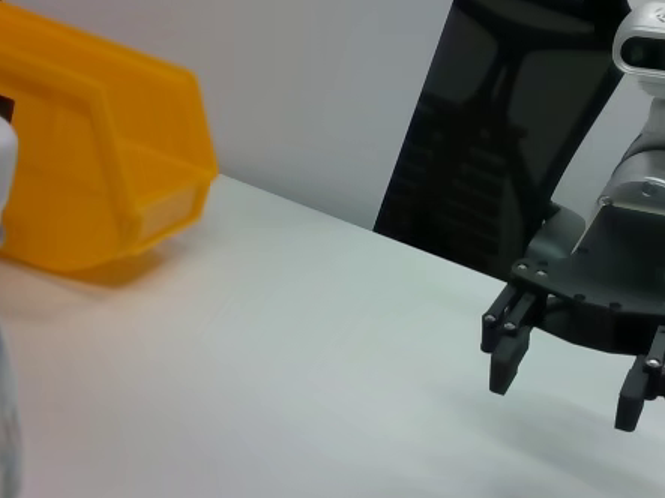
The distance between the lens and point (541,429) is 54.7cm.
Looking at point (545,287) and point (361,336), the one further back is point (361,336).
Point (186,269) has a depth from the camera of 61.4cm.
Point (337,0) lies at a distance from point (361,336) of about 37.4cm.
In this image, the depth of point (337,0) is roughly 83.9cm.
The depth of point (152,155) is 62.6cm.
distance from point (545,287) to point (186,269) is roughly 29.2cm
